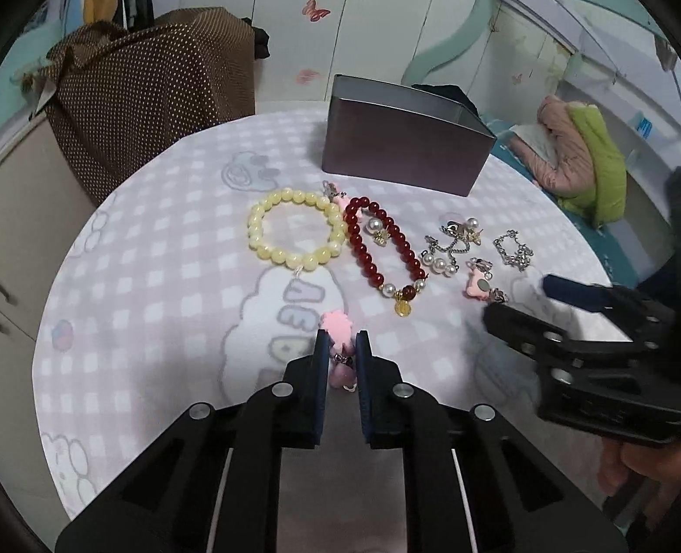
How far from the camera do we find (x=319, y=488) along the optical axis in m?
0.09

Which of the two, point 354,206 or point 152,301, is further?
point 354,206

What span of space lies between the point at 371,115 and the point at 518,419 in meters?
0.23

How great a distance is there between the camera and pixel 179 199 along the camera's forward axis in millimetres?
175

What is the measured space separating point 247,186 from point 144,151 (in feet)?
1.77

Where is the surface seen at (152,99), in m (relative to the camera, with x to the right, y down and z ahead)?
(-0.407, -0.378, 0.372)

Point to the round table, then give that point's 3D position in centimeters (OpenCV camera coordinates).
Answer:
[145,253], at (-12.9, -1.5, 14.2)

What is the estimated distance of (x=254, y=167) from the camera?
207mm

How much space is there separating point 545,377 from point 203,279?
177 millimetres

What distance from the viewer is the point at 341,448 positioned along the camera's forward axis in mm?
102

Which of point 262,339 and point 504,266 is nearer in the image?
point 262,339

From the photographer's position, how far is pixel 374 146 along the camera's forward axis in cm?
19.3

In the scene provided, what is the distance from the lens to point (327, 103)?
111.7 centimetres

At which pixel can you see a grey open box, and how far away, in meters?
(402,140), 0.187 meters

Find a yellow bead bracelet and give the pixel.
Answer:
[298, 229]

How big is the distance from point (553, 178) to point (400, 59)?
0.93 m

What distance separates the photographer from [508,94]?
44.11 inches

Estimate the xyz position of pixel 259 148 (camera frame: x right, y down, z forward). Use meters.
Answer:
(-0.077, -0.121, 0.226)

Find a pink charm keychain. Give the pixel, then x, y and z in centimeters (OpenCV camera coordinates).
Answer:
(338,330), at (-0.1, 2.7, 13.2)

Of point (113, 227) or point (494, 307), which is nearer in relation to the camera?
point (494, 307)

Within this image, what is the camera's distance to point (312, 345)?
12.9cm

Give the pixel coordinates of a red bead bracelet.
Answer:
(383, 249)
